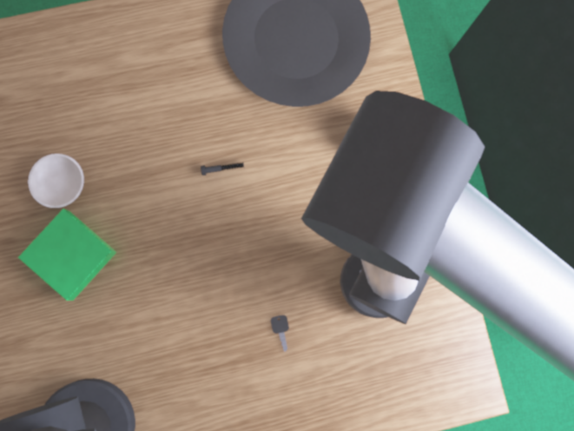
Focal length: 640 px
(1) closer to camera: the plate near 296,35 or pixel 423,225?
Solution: pixel 423,225
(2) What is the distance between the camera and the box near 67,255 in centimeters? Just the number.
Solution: 92.7
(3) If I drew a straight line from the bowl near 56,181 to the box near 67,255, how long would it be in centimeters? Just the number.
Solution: 12.0
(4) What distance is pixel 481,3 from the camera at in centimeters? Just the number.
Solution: 178.7
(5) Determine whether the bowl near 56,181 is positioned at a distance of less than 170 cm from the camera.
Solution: Yes
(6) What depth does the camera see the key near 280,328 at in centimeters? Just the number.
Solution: 95.5
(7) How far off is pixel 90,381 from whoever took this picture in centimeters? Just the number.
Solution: 90.8
